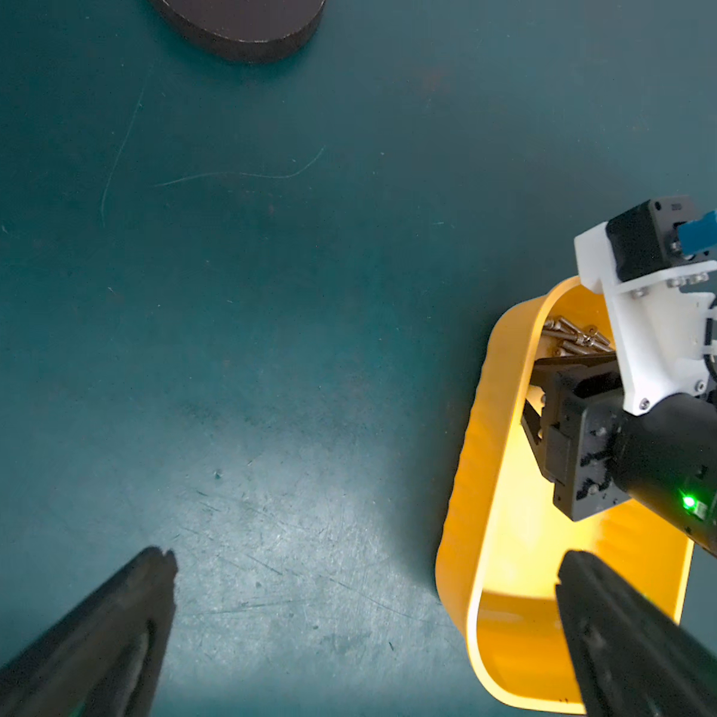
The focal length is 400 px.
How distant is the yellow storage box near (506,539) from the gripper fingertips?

239 mm

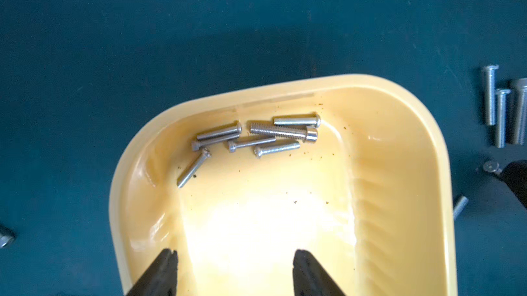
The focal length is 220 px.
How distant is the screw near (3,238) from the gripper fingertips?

185 mm

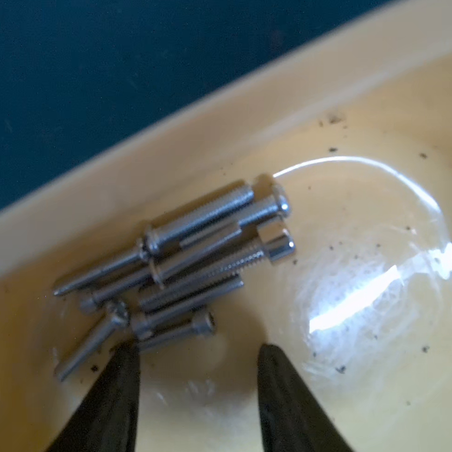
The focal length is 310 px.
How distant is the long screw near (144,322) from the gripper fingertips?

21 mm

